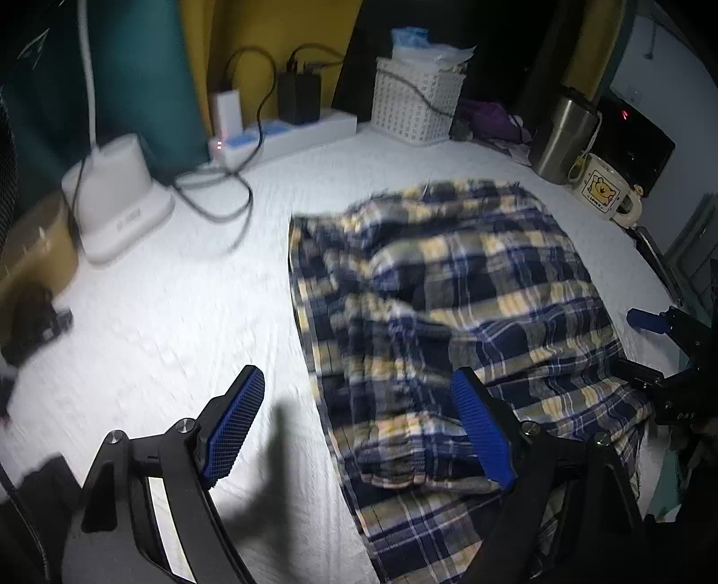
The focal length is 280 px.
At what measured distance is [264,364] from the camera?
0.462ft

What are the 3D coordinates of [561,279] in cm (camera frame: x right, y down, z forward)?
(15.6, -1.4, 16.7)

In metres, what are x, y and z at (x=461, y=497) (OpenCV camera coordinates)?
(0.049, 0.094, 0.098)

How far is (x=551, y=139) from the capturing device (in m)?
0.294

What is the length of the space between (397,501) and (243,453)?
76mm

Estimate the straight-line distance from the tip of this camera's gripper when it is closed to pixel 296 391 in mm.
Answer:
34

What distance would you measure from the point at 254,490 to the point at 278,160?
0.302 meters

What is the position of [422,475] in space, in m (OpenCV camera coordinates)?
(0.025, 0.069, 0.089)

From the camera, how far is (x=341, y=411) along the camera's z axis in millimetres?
123

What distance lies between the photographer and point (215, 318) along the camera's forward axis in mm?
153

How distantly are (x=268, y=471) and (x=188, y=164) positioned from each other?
0.304 metres

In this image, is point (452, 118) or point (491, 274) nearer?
point (491, 274)

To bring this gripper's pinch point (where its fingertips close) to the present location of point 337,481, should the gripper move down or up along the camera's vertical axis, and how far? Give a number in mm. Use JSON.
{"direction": "down", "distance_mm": 52}

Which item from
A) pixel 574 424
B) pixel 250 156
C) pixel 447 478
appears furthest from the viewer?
pixel 250 156

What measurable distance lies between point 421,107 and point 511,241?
0.764ft

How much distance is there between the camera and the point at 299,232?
17.9 centimetres

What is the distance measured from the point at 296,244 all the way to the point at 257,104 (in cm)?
22.5

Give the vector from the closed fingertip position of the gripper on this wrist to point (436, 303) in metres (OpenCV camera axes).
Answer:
(0.046, -0.032, 0.024)

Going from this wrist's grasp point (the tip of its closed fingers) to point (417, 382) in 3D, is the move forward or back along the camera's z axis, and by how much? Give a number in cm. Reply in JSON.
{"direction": "back", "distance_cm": 2.0}

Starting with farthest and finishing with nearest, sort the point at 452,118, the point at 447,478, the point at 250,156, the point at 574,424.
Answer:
1. the point at 452,118
2. the point at 250,156
3. the point at 574,424
4. the point at 447,478

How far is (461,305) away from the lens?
155mm

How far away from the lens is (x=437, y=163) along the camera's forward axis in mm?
309

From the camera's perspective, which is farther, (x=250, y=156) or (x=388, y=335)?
(x=250, y=156)

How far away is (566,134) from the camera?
270 mm

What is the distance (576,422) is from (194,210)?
33.7 centimetres

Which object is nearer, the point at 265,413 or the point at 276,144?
the point at 265,413

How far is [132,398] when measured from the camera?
0.365 feet
